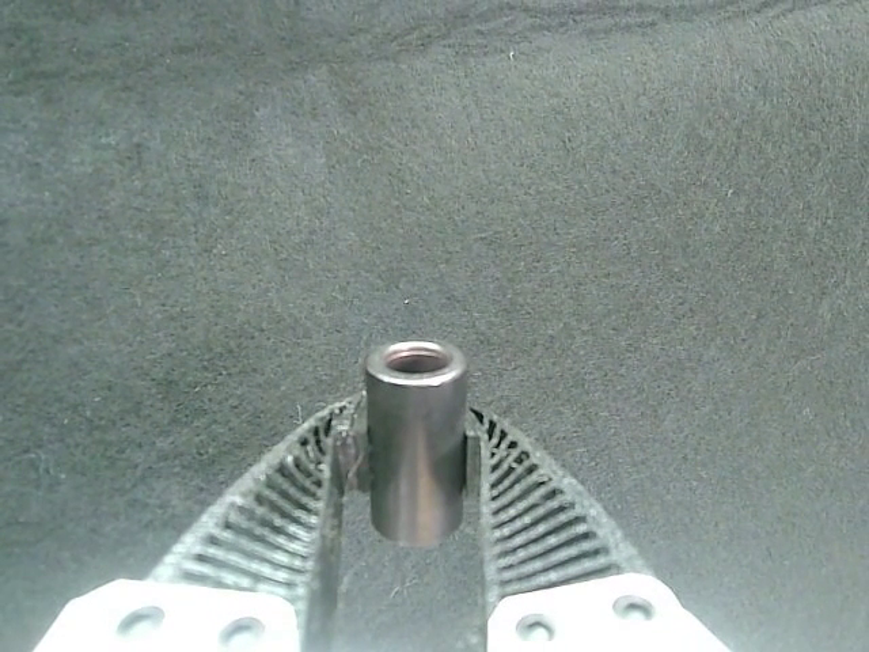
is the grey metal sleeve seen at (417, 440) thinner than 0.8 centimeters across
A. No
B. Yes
A. No
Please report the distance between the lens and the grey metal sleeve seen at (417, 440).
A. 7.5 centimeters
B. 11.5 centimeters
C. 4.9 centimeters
B. 11.5 centimeters
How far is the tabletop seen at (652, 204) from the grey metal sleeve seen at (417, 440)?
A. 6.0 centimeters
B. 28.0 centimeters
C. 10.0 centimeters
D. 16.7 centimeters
D. 16.7 centimeters
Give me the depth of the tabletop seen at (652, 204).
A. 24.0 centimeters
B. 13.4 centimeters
A. 24.0 centimeters
